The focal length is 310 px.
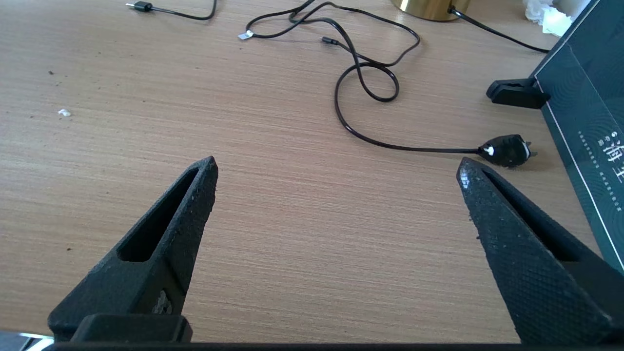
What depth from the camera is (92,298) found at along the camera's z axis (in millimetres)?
62

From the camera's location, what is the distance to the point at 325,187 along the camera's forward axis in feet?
0.910

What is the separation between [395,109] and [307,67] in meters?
0.112

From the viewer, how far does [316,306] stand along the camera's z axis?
0.221 metres

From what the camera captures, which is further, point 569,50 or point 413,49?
point 413,49

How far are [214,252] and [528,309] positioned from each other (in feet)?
0.676

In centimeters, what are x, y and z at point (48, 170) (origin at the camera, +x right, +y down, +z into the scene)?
(-22.7, -0.6, 26.5)

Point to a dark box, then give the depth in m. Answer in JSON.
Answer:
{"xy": [585, 97], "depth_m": 0.299}

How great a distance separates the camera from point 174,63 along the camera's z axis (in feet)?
1.154

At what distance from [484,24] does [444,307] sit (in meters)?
0.409

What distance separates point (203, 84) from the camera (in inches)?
13.23

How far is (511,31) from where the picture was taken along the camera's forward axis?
1.426ft

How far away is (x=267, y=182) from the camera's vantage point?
275mm

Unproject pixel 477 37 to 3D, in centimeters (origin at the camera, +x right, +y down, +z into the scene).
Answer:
(22.2, -18.8, 42.0)

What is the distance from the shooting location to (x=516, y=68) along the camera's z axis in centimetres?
39.1

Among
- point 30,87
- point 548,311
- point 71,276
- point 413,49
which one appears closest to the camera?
point 548,311

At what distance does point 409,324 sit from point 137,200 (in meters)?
0.232

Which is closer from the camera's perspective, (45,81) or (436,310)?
(436,310)
